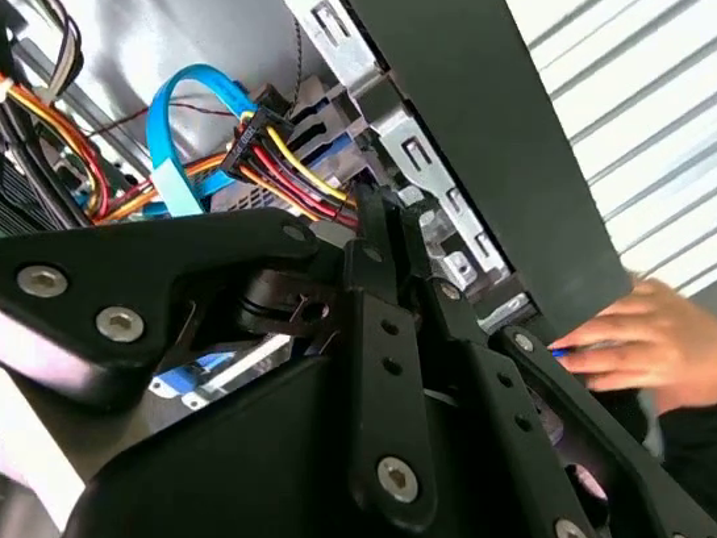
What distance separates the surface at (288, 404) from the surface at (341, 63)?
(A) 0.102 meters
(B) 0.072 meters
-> (A)
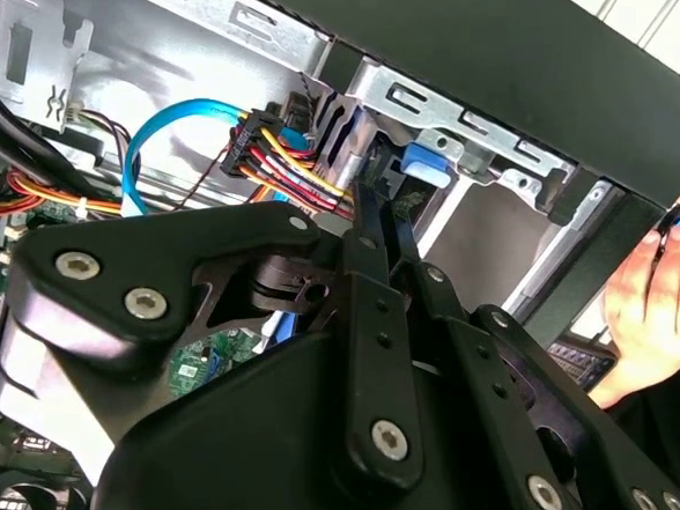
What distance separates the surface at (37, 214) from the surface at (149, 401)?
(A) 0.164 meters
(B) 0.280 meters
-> (B)
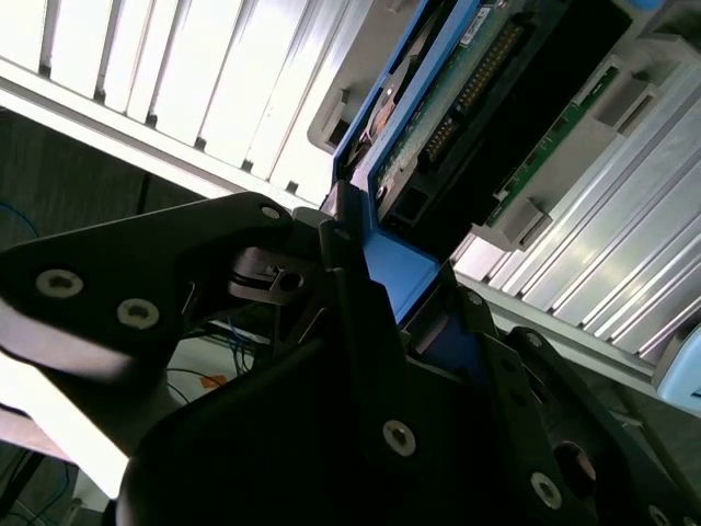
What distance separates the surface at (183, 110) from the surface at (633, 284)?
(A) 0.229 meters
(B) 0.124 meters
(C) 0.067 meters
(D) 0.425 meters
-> (D)
